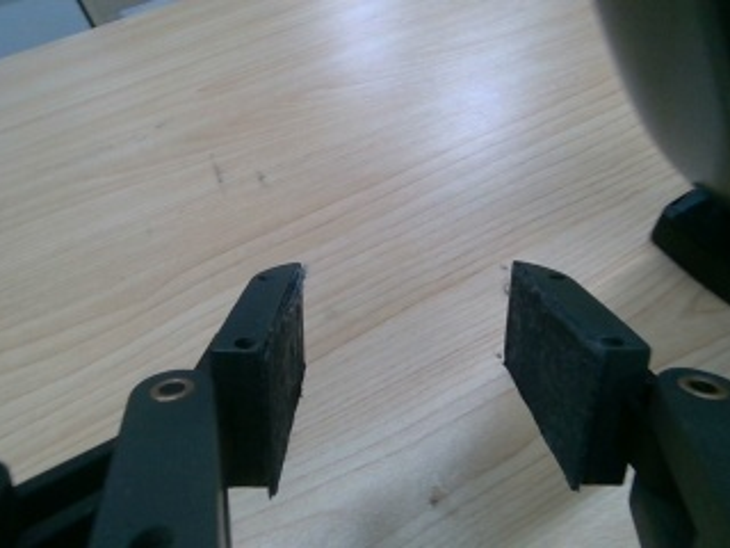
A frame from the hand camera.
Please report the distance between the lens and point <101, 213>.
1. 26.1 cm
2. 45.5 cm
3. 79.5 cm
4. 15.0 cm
1.
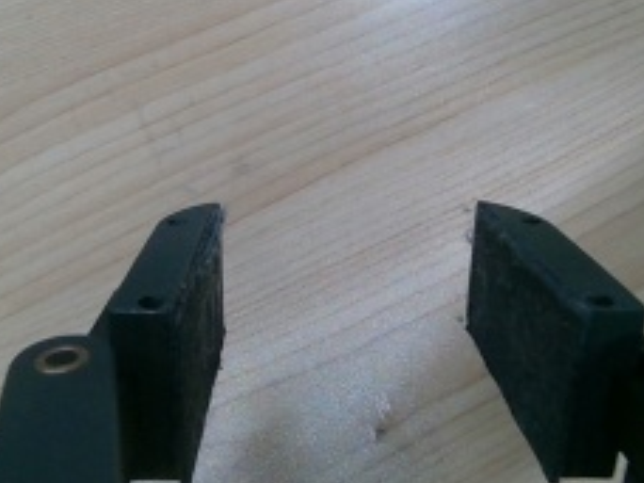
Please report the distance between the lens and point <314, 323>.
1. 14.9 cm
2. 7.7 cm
1.
